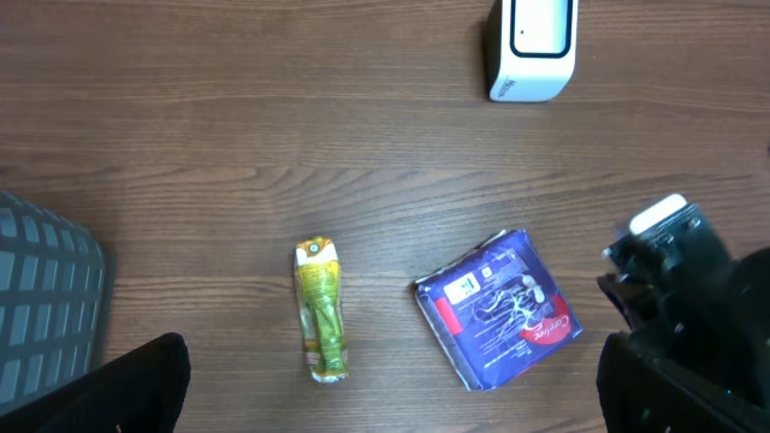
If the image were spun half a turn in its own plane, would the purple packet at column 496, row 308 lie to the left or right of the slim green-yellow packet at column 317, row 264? Left.
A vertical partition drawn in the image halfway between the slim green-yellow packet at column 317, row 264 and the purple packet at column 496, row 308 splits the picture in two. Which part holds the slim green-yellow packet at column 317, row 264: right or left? Left.
